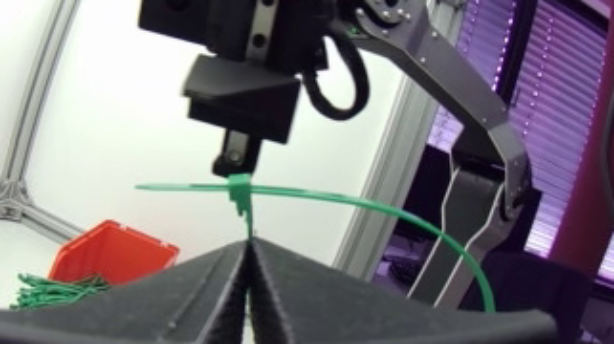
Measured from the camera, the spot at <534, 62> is 2.494 meters away.
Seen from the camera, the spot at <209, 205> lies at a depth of 0.821 meters.
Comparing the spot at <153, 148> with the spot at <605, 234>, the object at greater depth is the spot at <605, 234>.
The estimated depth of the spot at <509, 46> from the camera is 2.409 meters.
